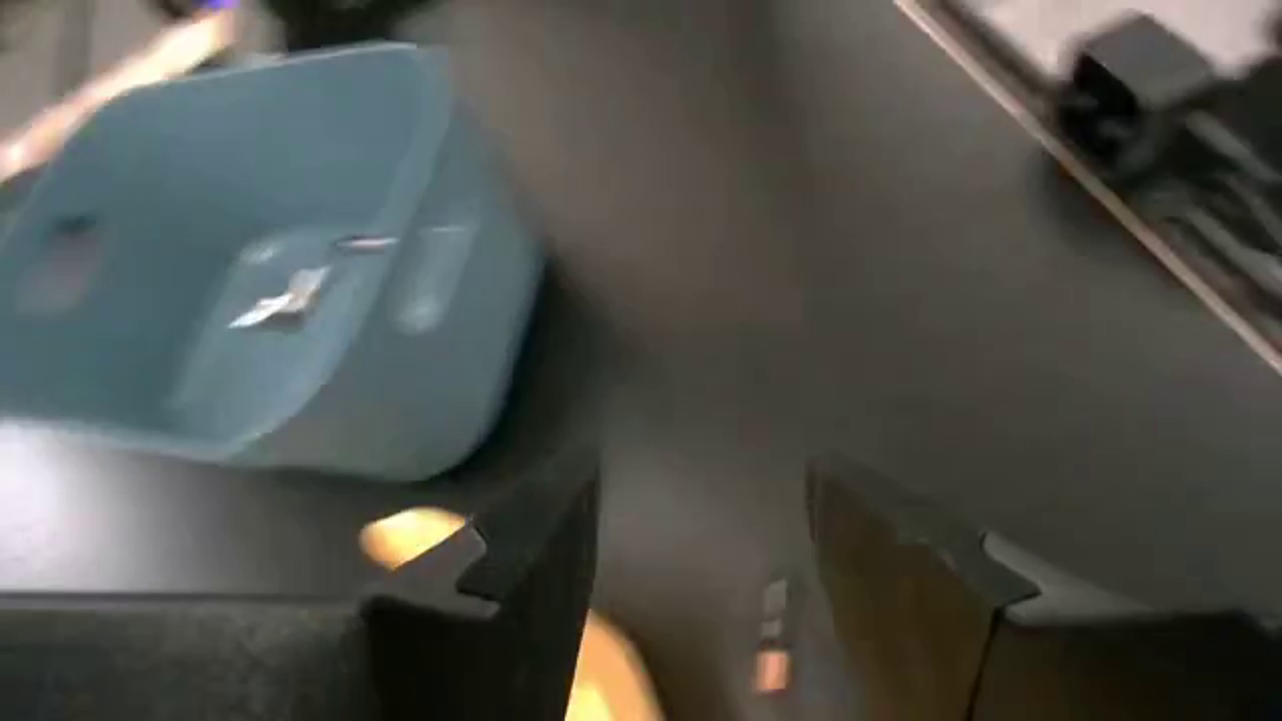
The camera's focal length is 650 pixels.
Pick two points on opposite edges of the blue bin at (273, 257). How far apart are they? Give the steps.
True size ~ 26.6 cm
Opposite edges: (14, 223), (536, 276)
Size in pixels = sqrt((536 - 14)**2 + (276 - 223)**2) = 525 px
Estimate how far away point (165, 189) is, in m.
0.379
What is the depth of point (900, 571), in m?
0.073
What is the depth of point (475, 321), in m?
0.319
